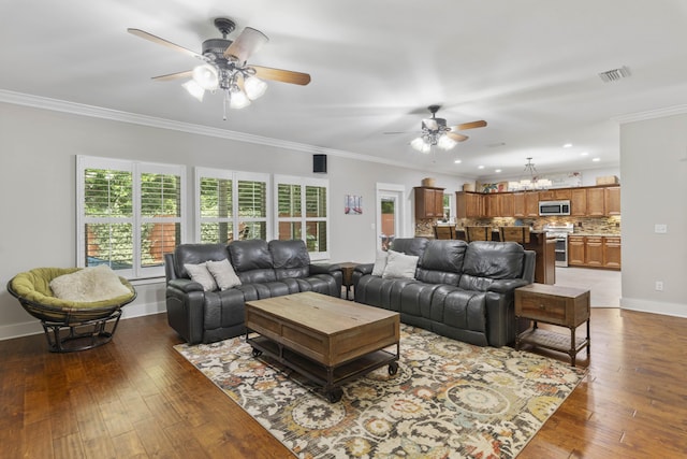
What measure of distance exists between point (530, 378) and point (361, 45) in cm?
296

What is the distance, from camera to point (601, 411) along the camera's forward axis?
7.45 feet

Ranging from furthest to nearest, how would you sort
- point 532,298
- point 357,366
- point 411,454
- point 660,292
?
point 660,292
point 532,298
point 357,366
point 411,454

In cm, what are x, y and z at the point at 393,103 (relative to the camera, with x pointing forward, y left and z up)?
(417, -60, 150)

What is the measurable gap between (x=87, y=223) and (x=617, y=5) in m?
5.49

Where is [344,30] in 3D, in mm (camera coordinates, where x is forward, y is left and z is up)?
(2605, -4, 1482)

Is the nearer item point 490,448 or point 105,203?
point 490,448

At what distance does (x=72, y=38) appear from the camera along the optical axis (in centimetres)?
267

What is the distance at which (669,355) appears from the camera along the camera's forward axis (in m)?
3.17

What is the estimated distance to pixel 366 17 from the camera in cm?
245

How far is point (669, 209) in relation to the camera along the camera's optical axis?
14.8 ft

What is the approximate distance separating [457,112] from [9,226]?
539 cm

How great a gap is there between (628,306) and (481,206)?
20.5 feet

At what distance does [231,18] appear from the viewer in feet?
8.05

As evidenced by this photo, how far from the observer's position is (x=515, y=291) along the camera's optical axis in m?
3.35

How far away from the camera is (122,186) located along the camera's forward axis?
449 cm

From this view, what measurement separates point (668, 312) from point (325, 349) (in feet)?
15.8

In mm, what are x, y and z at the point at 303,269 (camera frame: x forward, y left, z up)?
(5039, 581, -573)

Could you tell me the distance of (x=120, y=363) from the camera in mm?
3129

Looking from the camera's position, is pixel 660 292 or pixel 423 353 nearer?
pixel 423 353

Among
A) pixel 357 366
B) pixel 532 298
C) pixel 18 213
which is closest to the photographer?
pixel 357 366

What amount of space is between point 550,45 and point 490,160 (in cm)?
561
